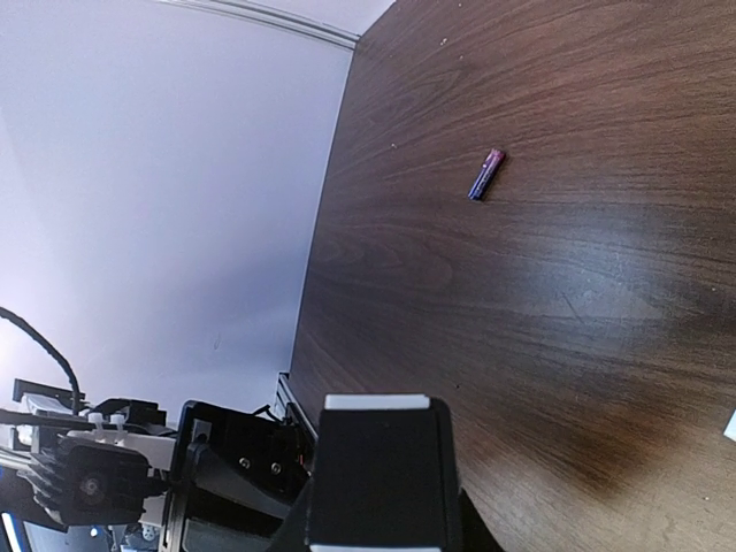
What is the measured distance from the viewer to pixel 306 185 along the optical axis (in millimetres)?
749

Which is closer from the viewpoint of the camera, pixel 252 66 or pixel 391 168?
pixel 391 168

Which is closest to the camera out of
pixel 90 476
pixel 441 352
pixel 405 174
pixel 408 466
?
pixel 408 466

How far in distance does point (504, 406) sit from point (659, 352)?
0.370 feet

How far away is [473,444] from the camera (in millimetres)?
255

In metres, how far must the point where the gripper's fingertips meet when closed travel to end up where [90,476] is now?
0.12

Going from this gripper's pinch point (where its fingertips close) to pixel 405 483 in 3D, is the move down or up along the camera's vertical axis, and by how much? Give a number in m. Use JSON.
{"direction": "up", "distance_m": 0.021}

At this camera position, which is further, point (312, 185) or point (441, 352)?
point (312, 185)

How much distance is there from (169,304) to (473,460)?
2.043 feet

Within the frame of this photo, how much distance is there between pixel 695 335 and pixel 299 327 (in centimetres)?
63.6

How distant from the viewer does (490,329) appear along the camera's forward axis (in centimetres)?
26.4

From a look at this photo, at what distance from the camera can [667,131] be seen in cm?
15.4

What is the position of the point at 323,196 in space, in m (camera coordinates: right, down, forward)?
(-0.090, -0.140, 0.692)

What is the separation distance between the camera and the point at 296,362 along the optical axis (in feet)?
2.26

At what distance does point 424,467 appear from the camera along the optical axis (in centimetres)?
5.9

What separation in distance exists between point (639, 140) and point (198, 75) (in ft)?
2.44

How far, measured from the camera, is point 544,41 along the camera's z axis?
242 mm

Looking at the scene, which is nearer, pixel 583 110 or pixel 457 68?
pixel 583 110

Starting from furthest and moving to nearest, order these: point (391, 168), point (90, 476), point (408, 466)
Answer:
point (391, 168), point (90, 476), point (408, 466)

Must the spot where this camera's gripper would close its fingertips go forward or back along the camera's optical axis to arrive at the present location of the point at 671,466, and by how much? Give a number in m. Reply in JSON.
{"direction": "forward", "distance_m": 0.036}

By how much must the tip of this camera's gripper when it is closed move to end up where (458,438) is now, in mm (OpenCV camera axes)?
(62, 69, 178)

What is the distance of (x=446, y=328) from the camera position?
310mm

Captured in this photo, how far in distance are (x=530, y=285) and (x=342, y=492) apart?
0.21 metres

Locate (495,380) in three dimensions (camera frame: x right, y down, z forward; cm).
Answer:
(8.3, 7.2, 25.0)

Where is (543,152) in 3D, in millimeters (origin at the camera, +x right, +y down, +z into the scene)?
(115, -82, 238)

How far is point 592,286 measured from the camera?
19.3cm

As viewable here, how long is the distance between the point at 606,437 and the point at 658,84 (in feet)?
0.63
